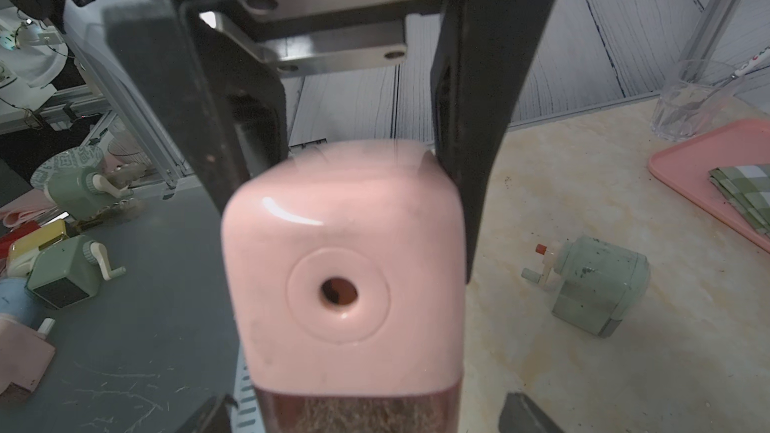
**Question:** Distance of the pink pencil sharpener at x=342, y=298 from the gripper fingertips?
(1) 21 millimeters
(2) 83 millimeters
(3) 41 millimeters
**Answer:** 3

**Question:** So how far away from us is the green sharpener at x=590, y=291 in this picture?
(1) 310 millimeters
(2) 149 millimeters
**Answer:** 1

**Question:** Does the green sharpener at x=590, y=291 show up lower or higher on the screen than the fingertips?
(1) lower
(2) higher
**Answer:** 2

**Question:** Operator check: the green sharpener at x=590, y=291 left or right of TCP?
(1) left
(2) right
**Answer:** 2

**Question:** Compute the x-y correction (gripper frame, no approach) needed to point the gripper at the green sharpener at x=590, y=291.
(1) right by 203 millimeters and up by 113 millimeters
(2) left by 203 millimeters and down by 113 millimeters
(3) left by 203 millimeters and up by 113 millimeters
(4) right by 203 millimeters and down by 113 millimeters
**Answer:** 4

